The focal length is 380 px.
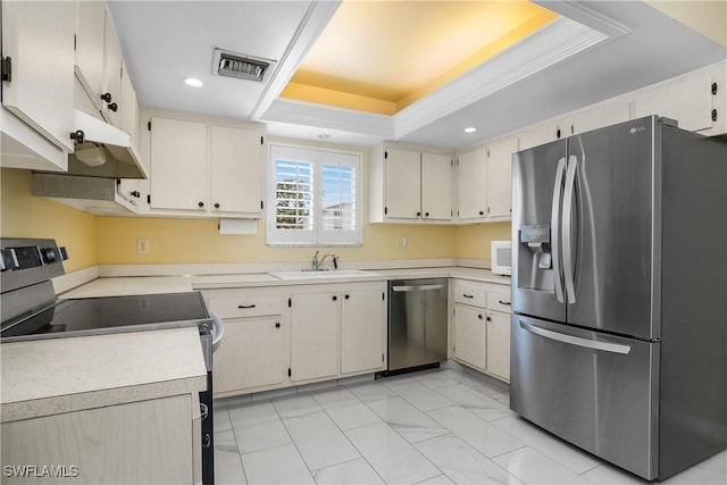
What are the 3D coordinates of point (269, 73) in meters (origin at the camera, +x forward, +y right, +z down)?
(2.26, -0.56, -1.02)

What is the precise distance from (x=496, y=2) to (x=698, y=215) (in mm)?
1613

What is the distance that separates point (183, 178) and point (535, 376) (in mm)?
2870

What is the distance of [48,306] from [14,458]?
112cm

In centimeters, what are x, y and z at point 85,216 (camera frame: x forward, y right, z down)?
(259, -192, -18)

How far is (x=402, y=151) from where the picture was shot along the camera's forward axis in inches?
146

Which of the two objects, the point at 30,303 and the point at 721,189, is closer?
the point at 30,303

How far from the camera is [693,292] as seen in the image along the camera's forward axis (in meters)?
1.95

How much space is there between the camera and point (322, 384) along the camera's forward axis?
3146 mm

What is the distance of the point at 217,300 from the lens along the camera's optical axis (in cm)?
270

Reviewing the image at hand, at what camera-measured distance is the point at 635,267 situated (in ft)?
6.16

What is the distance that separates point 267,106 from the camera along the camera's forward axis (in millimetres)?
2732

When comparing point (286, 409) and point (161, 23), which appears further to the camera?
point (286, 409)

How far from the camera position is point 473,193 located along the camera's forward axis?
3742 mm

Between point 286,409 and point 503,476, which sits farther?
point 286,409

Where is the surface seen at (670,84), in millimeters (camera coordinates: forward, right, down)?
(2229, 1821, -936)

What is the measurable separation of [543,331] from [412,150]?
2.16 meters

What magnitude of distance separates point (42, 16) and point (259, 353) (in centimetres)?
239

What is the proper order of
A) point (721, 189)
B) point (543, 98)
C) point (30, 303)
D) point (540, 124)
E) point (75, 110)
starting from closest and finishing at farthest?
point (75, 110) → point (30, 303) → point (721, 189) → point (543, 98) → point (540, 124)

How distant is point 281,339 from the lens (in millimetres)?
2902

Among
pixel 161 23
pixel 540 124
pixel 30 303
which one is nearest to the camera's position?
pixel 30 303

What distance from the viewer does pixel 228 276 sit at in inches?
123

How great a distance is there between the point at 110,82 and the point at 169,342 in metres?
1.27
